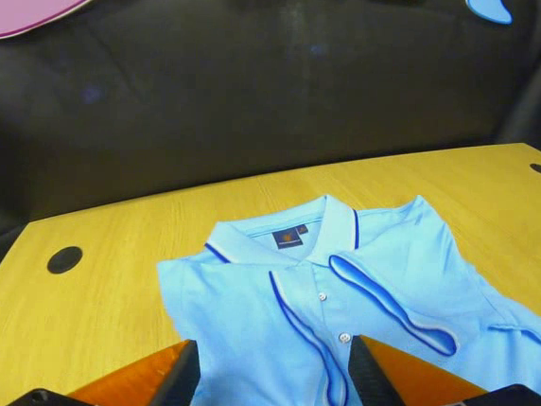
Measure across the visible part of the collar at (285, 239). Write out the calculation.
Actual span ≈ 15.7 cm
Opposite edges: (219, 257), (357, 221)
Apparent span = sqrt((357 - 219)^2 + (257 - 221)^2) = 143 px
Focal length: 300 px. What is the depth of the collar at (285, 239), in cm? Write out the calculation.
Depth = focal length * actual span / apparent span = 300 * 15.7 / 143 = 32.9 cm
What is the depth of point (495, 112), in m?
0.458
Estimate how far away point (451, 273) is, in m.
0.242
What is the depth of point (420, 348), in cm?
18.8
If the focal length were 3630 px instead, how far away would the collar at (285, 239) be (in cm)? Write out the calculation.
Depth = focal length * actual span / apparent span = 3630 * 15.7 / 143 = 398.5 cm
